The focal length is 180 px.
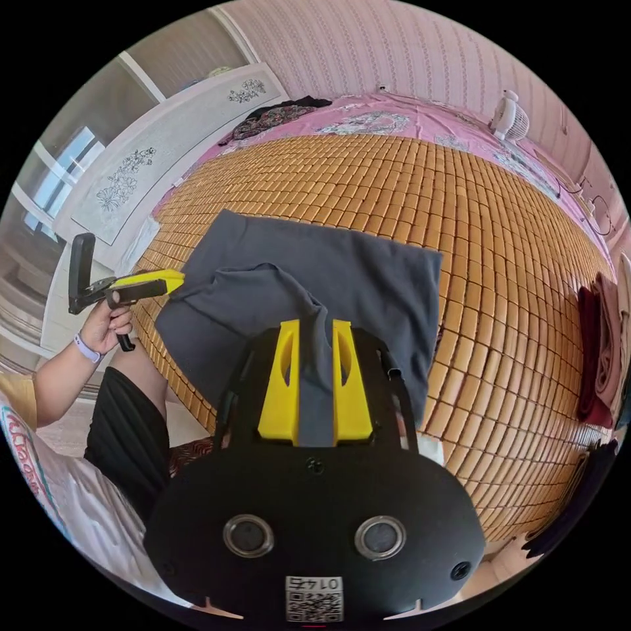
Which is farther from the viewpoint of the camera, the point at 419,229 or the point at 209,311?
the point at 209,311

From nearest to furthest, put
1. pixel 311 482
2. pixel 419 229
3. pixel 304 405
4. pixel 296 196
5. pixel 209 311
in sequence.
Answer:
1. pixel 311 482
2. pixel 304 405
3. pixel 419 229
4. pixel 209 311
5. pixel 296 196

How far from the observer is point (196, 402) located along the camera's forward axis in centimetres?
25.1

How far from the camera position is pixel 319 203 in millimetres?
314

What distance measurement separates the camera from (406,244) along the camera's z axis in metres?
0.240

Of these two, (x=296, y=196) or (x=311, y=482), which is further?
(x=296, y=196)

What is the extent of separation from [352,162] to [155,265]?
63.3 cm

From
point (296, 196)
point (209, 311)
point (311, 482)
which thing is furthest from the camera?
point (296, 196)

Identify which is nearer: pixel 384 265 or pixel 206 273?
pixel 384 265

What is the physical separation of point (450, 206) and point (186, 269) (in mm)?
542

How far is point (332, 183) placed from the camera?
0.328m

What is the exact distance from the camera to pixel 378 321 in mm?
213

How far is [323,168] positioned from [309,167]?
0.044 meters

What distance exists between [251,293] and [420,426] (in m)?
0.289

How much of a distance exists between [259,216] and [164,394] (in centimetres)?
48.3

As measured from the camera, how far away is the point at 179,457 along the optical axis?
29.7 cm

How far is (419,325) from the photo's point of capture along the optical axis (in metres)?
0.190

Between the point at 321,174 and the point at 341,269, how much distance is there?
0.284 m

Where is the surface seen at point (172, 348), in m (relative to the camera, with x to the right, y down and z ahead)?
(-0.273, 0.053, 0.293)

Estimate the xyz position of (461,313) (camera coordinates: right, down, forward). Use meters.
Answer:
(0.186, -0.009, 0.187)

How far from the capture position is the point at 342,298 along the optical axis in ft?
0.770

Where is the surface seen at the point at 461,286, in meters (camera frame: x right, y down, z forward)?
(0.196, -0.044, 0.196)

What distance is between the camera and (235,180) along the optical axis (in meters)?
0.449
